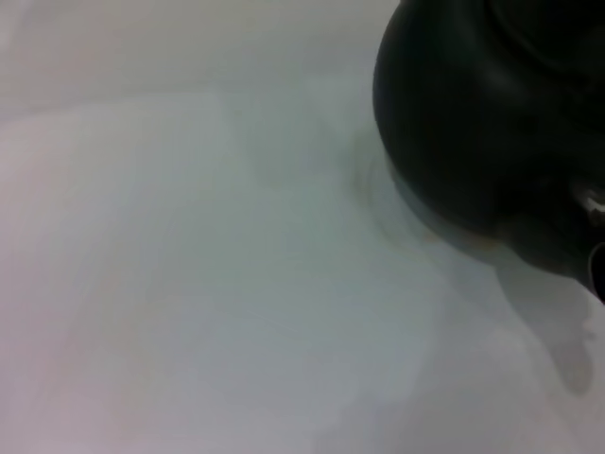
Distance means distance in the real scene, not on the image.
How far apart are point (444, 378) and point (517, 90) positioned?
10.7 cm

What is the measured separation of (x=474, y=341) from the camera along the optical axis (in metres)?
0.223

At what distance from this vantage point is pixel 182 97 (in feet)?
0.870

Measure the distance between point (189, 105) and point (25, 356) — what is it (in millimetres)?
126

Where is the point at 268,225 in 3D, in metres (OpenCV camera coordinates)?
(-0.017, -0.001, 0.240)

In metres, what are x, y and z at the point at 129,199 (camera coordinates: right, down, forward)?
(-0.075, -0.012, 0.240)

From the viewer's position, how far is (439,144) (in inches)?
7.59

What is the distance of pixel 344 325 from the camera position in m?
0.222

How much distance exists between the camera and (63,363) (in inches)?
8.19

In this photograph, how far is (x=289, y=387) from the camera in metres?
0.209

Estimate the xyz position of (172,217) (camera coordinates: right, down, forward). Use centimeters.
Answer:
(-5.7, -0.5, 23.8)

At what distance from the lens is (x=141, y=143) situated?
25.3 centimetres

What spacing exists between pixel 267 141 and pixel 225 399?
0.376 feet

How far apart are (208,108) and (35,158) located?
0.077m

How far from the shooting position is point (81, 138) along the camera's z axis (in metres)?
0.252

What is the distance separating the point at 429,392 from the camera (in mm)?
212

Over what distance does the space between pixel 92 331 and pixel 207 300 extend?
4.3 centimetres

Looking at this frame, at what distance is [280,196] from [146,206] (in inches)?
2.20
